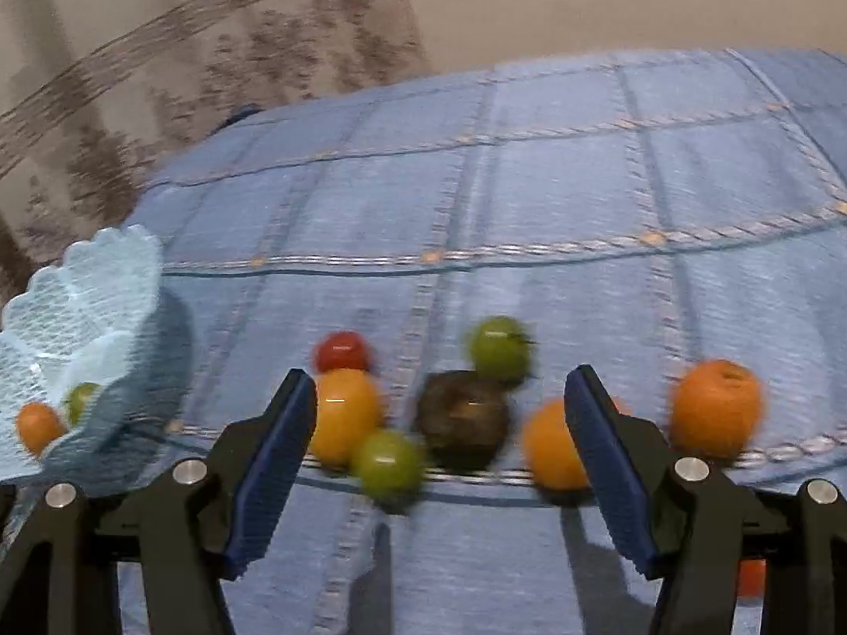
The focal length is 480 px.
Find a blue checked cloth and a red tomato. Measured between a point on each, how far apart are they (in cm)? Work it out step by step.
Blue checked cloth: pixel (783, 214), depth ≈ 22.2 cm
Red tomato: pixel (343, 351), depth ≈ 21.8 cm
Gap across the image ≈ 25.1 cm
Depth gap = 22.2 - 21.8 = 0.4 cm
Distance = sqrt(gap across the image^2 + depth gap^2) = sqrt(25.1^2 + 0.4^2) = 25.1 cm
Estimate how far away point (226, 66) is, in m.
0.60
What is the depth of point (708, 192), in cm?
25.6
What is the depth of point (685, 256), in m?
0.23
